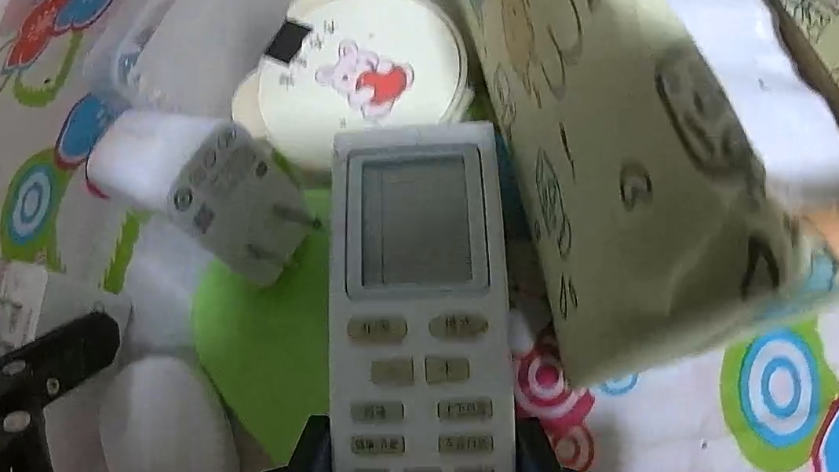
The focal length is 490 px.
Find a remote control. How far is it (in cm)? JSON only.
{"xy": [422, 352], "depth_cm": 11.2}
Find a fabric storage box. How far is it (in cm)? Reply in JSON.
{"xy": [701, 101], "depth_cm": 4.3}
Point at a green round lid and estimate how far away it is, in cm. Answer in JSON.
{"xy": [263, 337], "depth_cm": 13.8}
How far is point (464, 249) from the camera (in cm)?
11.8
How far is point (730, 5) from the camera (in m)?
0.146
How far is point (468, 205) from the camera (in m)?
0.119
